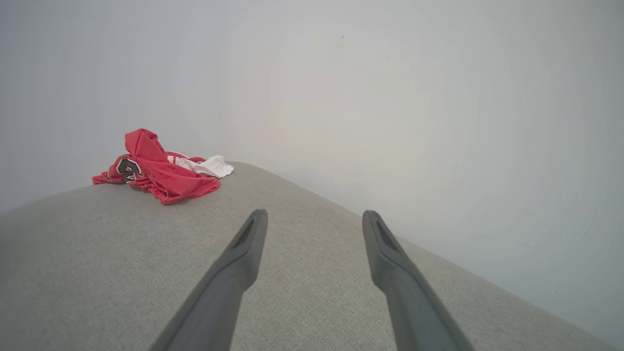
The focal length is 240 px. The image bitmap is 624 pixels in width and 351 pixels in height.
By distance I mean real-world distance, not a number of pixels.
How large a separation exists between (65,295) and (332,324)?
0.936 ft

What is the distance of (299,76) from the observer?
665 millimetres

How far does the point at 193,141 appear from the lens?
1.000 meters

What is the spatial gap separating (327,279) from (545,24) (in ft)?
1.702

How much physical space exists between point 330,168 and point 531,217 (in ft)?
1.451

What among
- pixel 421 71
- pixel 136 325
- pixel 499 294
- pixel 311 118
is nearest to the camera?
pixel 136 325

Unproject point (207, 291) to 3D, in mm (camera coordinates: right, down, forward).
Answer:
(-28, 32, 66)

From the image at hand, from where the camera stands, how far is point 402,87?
51.3cm

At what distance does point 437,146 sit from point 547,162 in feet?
0.596

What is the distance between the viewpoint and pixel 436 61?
0.465 m

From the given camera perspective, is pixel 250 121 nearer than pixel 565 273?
No

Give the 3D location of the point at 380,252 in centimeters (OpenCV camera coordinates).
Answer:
(2.3, 2.6, 8.0)

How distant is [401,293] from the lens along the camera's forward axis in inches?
2.69

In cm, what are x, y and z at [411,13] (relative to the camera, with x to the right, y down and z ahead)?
(20.1, -32.1, 47.0)

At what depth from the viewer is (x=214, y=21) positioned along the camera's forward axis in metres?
0.807

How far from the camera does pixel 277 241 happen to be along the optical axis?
34.8cm

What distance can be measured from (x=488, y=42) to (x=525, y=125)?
0.523ft

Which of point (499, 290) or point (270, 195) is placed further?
point (270, 195)

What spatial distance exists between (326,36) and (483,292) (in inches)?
23.74

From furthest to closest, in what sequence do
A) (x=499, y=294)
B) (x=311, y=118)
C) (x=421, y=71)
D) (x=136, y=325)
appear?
1. (x=311, y=118)
2. (x=421, y=71)
3. (x=499, y=294)
4. (x=136, y=325)

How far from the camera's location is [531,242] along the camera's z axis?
0.442 m

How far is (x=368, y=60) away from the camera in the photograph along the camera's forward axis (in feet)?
1.777

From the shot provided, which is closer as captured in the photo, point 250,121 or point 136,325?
point 136,325
